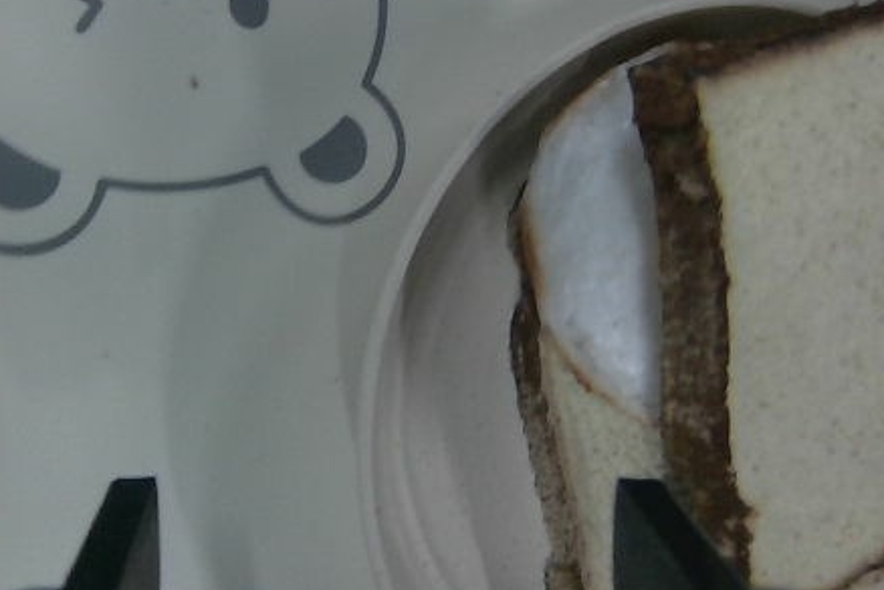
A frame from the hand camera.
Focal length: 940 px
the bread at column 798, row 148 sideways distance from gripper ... right by 8.7 cm
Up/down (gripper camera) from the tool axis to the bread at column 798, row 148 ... up
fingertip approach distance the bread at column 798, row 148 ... 3.8 cm
